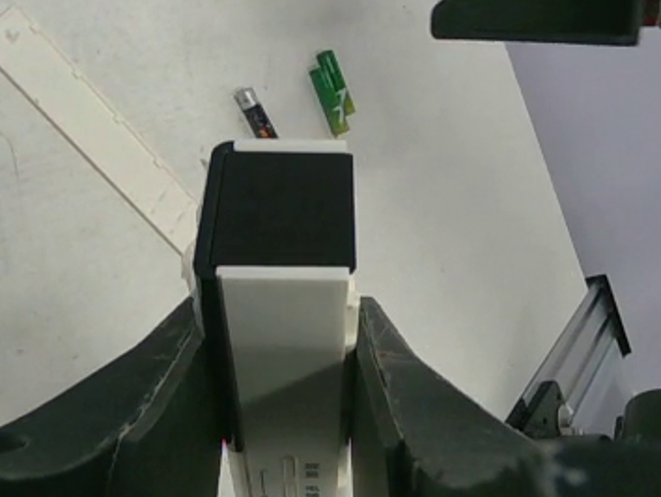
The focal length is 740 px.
(1) Find out if the spot at pixel (x=83, y=284) is farther than 30 inches from the camera
(a) No
(b) Yes
Solution: (a) No
(2) What's the depth of the spot at pixel (x=322, y=449) in this frame?
(a) 5.4 inches
(b) 11.8 inches
Solution: (a) 5.4 inches
(3) Give me the direct distance from the spot at pixel (x=273, y=337) to the spot at pixel (x=525, y=146).
(a) 25.5 inches
(b) 50.2 inches
(c) 12.9 inches
Solution: (a) 25.5 inches
(4) Pick the nearer of the spot at pixel (x=525, y=146) and the spot at pixel (x=389, y=303).
(a) the spot at pixel (x=525, y=146)
(b) the spot at pixel (x=389, y=303)
Solution: (b) the spot at pixel (x=389, y=303)
(5) Along the viewing direction, how far away is the spot at pixel (x=305, y=197)?
(a) 6.8 inches
(b) 4.3 inches
Solution: (b) 4.3 inches
(6) Camera distance of the spot at pixel (x=273, y=337)?
(a) 4.4 inches
(b) 6.5 inches
(c) 9.8 inches
Solution: (a) 4.4 inches
(7) Tell me how far it is between the spot at pixel (x=305, y=197) and the spot at pixel (x=83, y=284).
(a) 4.9 inches
(b) 8.4 inches
Solution: (b) 8.4 inches
